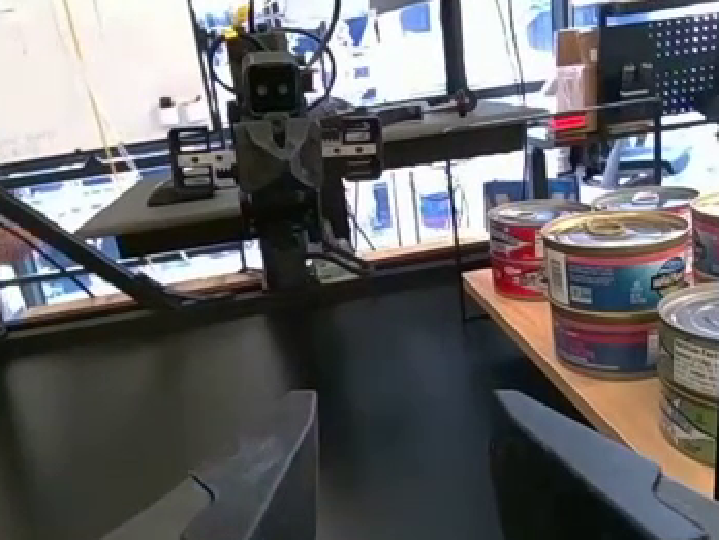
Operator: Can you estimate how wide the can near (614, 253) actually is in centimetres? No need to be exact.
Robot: 8
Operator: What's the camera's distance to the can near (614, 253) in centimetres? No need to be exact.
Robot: 38
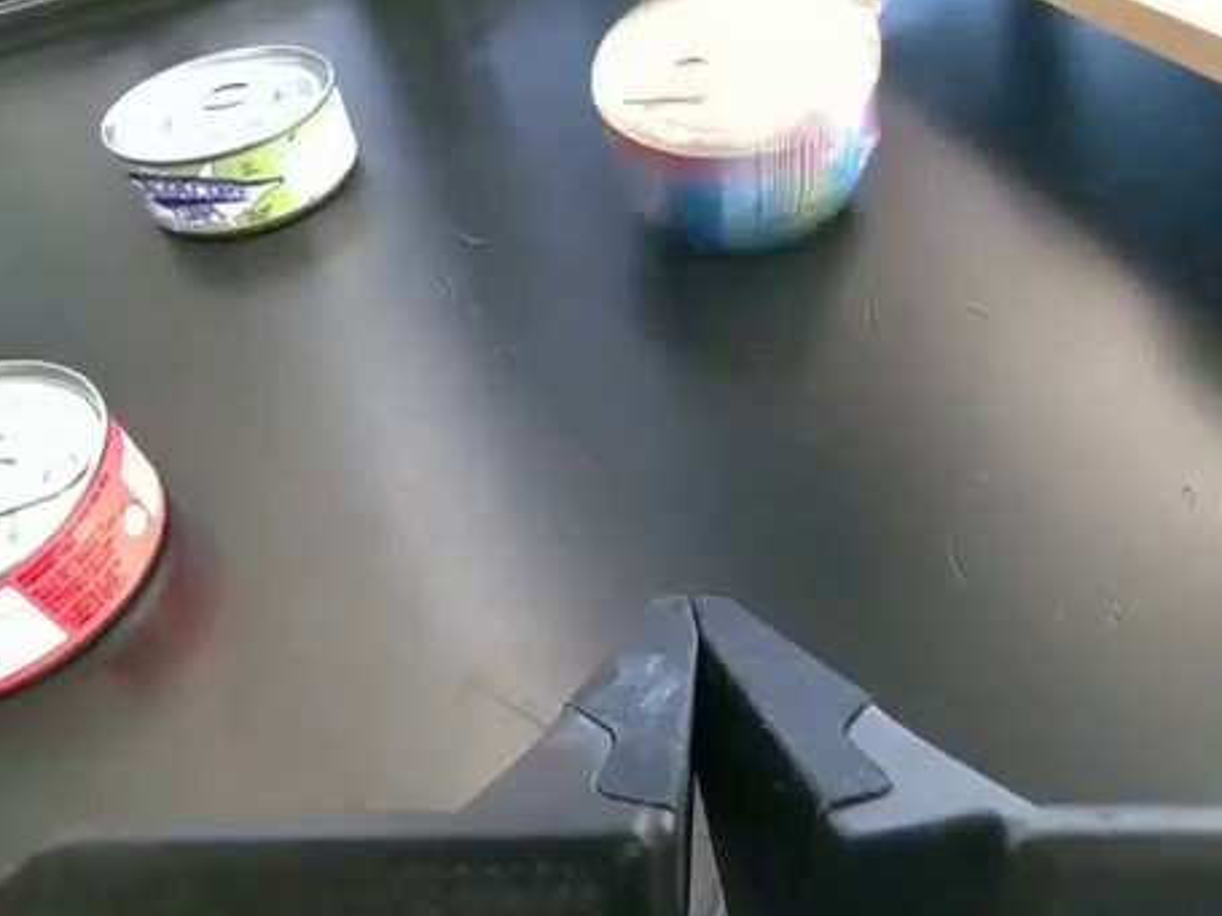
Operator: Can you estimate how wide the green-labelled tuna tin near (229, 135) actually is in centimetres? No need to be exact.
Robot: 8
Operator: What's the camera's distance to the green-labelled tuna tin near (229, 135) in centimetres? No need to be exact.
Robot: 31
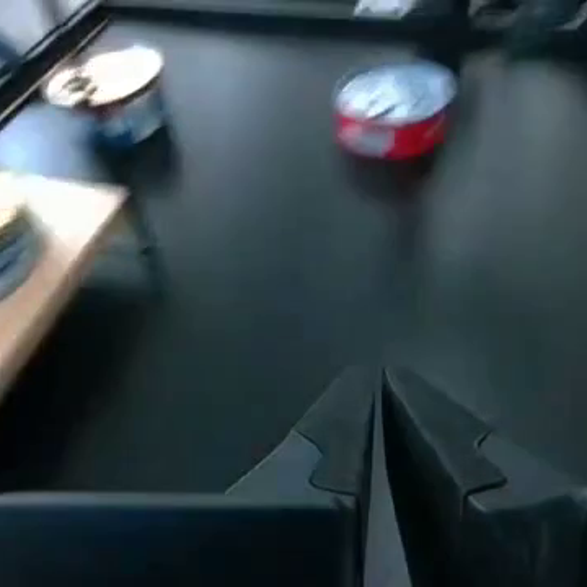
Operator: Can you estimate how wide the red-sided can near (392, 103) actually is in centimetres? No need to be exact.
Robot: 8
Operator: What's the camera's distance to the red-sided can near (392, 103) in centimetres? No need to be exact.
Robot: 39
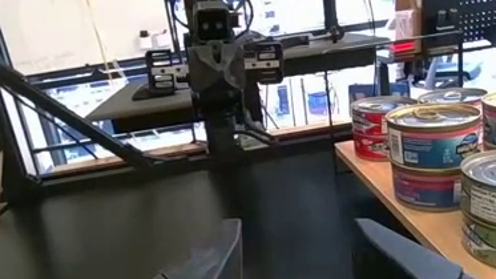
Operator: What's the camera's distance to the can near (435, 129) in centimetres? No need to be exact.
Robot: 38
